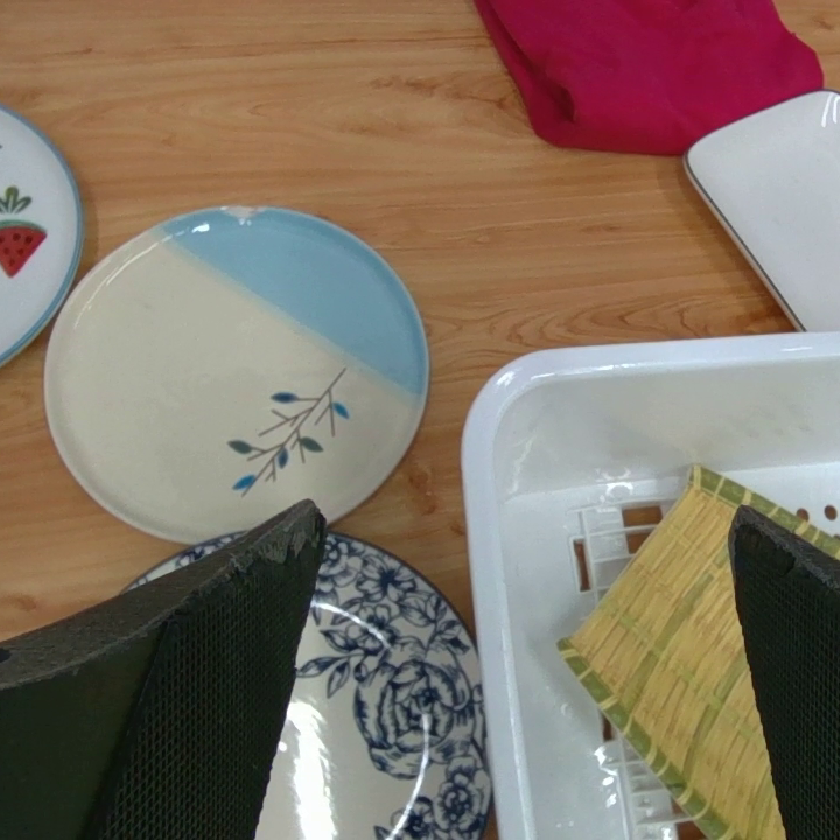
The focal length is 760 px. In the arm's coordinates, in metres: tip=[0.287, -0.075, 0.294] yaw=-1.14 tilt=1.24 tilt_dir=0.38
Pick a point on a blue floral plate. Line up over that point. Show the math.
Blue floral plate: pixel (385, 684)
Spot straight below the gripper: (472, 604)
Gap right in the picture ≈ -0.031 m
Gap up in the picture ≈ -0.021 m
Picture right, in the arm's axes = (cos(yaw), sin(yaw)) = (cos(-1.14), sin(-1.14)) = (0.418, -0.909)
Picture up, in the arm's axes = (-sin(yaw), cos(yaw)) = (0.909, 0.418)
Move = gap right × picture right + gap up × picture up = -0.031 × (0.418, -0.909) + (-0.021) × (0.909, 0.418) = (-0.032, 0.019) m
New position = tip + move = (0.287, -0.075) + (-0.032, 0.019) = (0.255, -0.056) m
Distance to move = √((-0.032)² + 0.019²) = 0.037 m
Lined up to begin with (within 0.02 m)? 0.037 ≥ 0.02, so no
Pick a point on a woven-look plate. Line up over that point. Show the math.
Woven-look plate: pixel (664, 649)
Spot straight below the gripper: (472, 604)
Gap right in the picture ≈ 0.109 m
Gap up in the picture ≈ -0.004 m
Picture right, in the arm's axes = (cos(yaw), sin(yaw)) = (cos(-1.14), sin(-1.14)) = (0.418, -0.909)
Picture up, in the arm's axes = (-sin(yaw), cos(yaw)) = (0.909, 0.418)
Move = gap right × picture right + gap up × picture up = 0.109 × (0.418, -0.909) + (-0.004) × (0.909, 0.418) = (0.042, -0.101) m
New position = tip + move = (0.287, -0.075) + (0.042, -0.101) = (0.329, -0.176) m
Distance to move = √(0.042² + (-0.101)²) = 0.109 m
Lined up to begin with (within 0.02 m)? 0.109 ≥ 0.02, so no
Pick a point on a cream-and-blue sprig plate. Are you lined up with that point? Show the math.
Cream-and-blue sprig plate: pixel (225, 377)
Spot straight below the gripper: (472, 604)
Gap right in the picture ≈ -0.133 m
Gap up in the picture ≈ 0.144 m
Picture right, in the arm's axes = (cos(yaw), sin(yaw)) = (cos(-1.14), sin(-1.14)) = (0.418, -0.909)
Picture up, in the arm's axes = (-sin(yaw), cos(yaw)) = (0.909, 0.418)
Move = gap right × picture right + gap up × picture up = -0.133 × (0.418, -0.909) + 0.144 × (0.909, 0.418) = (0.075, 0.181) m
New position = tip + move = (0.287, -0.075) + (0.075, 0.181) = (0.362, 0.106) m
Distance to move = √(0.075² + 0.181²) = 0.196 m
Lined up (within 0.02 m)? 0.196 ≥ 0.02, so no
